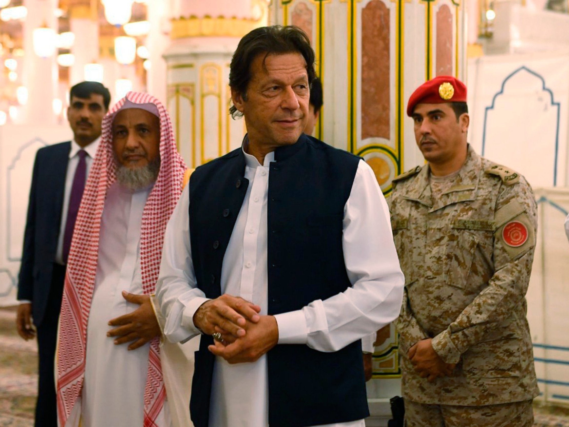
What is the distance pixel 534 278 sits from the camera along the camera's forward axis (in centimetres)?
502

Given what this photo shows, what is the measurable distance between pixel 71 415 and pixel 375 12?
1940 mm

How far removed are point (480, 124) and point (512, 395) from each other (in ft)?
11.8

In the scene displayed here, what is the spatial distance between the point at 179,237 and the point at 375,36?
5.07ft

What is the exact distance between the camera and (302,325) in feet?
5.80

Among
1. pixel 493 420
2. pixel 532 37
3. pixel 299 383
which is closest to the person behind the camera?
pixel 299 383

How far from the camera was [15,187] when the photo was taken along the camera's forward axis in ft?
28.6

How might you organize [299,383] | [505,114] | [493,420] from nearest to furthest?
[299,383] → [493,420] → [505,114]

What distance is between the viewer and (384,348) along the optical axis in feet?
10.6

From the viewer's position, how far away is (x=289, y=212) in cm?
187

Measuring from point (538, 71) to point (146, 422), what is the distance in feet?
13.9

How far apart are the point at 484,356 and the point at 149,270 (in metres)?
1.14

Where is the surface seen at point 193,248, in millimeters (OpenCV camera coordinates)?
(-237, 91, 2057)

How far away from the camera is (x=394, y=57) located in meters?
3.26

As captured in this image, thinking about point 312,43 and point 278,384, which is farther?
point 312,43

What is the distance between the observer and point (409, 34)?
325 centimetres

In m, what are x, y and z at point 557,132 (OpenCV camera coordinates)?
(1.94, -0.57, 5.63)

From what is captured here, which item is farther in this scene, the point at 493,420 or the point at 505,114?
the point at 505,114

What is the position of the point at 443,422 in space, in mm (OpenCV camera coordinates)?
(546, 719, 2732)

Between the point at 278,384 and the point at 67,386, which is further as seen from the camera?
the point at 67,386

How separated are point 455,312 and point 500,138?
135 inches

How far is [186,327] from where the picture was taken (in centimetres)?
195

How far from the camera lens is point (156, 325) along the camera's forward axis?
2.52 meters
